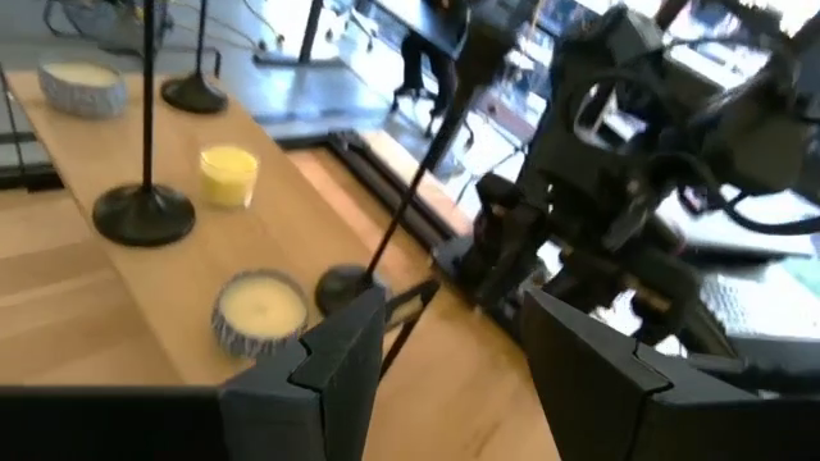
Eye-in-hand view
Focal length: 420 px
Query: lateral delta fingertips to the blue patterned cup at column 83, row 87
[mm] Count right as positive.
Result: -303
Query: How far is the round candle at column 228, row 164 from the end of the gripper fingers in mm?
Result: 313
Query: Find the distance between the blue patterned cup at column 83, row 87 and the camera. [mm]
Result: 362
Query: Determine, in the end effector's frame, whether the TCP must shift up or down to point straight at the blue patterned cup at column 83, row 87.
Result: up
